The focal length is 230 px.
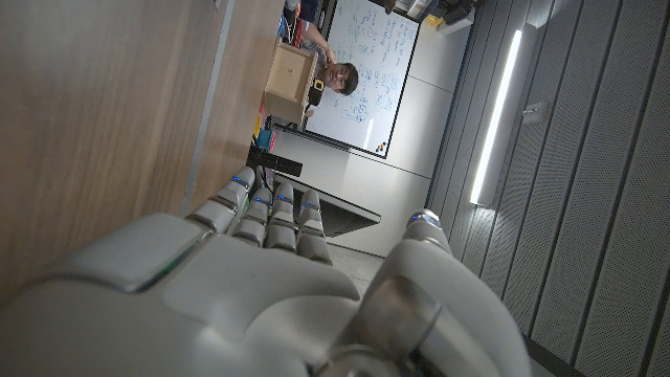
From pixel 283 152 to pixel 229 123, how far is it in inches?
73.74

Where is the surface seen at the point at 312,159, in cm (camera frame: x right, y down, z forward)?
(-17.1, -30.2, 219.8)

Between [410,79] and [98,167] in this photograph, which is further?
[410,79]

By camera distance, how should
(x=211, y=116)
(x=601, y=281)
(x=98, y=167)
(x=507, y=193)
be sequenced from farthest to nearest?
(x=507, y=193), (x=601, y=281), (x=211, y=116), (x=98, y=167)

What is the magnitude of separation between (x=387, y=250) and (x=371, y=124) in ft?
3.897

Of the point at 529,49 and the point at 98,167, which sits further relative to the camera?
the point at 529,49

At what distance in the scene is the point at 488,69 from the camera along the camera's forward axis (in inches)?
79.58

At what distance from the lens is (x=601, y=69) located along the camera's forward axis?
4.025 ft

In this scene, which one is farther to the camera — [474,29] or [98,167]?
[474,29]

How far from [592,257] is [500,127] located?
2.947 ft

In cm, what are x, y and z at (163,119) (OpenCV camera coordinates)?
(-13.8, -5.7, 19.2)

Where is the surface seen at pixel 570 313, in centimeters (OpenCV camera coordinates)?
(115.1, 53.0, 111.5)

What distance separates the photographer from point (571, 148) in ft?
4.200

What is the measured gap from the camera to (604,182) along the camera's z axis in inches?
43.63

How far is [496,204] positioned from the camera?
1633 mm

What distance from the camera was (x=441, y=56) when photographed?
2.333 meters

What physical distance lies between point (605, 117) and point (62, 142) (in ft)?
6.135

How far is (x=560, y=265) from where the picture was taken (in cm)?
119.5

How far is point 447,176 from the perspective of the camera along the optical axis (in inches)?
86.33

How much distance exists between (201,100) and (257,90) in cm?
23.3

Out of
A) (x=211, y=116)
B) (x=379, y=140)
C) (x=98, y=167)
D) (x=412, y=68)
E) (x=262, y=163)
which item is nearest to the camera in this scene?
(x=98, y=167)

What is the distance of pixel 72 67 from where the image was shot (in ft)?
0.367

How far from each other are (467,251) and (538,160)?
73.2 centimetres
